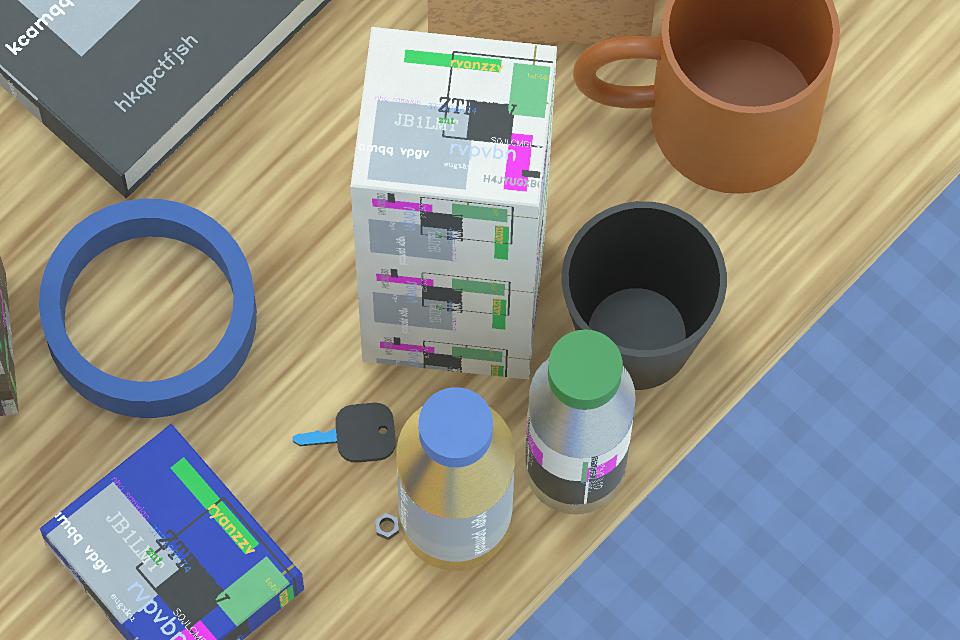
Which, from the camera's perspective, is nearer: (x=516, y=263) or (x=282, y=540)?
(x=516, y=263)

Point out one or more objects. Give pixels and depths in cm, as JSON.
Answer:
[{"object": "box", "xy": [172, 549], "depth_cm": 168.4}, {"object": "mug", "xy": [732, 71], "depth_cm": 178.3}]

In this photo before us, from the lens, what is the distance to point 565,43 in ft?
5.878

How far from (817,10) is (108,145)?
1.041 feet

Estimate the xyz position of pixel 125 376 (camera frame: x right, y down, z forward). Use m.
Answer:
(-0.156, 0.025, 1.738)

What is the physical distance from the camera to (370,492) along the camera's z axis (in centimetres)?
172.2

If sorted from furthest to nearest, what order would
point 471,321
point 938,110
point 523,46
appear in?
point 938,110, point 471,321, point 523,46

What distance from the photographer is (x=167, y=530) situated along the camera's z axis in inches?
66.41

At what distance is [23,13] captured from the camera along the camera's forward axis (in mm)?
1764

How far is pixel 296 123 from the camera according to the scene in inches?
70.00

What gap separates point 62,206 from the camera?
5.788ft

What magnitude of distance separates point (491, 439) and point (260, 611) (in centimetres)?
14.9

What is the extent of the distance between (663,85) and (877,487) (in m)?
0.796

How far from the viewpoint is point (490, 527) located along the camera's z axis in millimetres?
1664

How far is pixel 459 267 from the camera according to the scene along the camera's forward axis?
161.1 centimetres

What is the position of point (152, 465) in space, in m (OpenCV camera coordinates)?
(-0.141, 0.063, 1.696)

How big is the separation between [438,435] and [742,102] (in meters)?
0.274

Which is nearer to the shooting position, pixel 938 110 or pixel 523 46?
pixel 523 46
